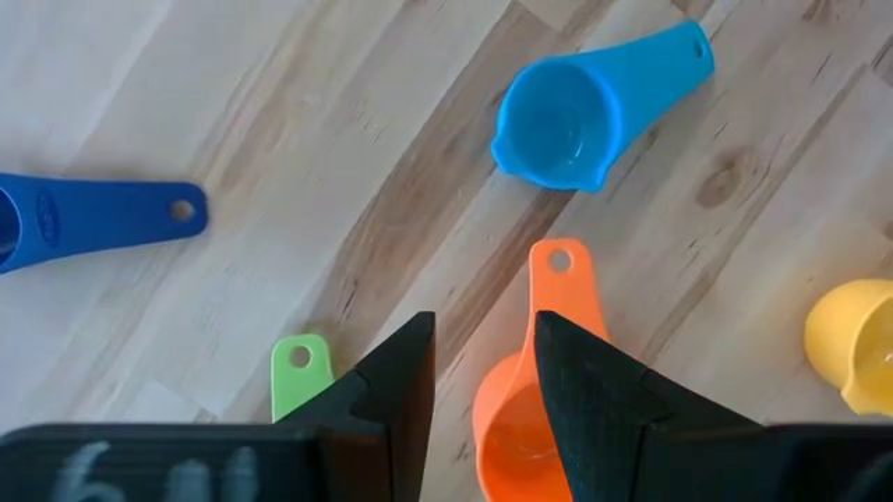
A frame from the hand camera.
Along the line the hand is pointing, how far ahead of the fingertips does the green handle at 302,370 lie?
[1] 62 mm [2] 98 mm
2
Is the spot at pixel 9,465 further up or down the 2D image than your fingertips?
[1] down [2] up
1
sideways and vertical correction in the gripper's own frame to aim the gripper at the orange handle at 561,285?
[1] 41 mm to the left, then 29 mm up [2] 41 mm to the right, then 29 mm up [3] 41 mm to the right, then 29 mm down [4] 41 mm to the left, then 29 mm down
3
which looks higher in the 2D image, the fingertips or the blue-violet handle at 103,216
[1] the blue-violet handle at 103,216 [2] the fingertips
1
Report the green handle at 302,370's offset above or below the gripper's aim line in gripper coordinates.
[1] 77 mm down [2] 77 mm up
1
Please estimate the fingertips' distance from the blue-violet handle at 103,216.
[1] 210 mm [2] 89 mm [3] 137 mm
1
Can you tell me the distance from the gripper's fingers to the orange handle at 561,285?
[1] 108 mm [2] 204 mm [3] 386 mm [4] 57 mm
1
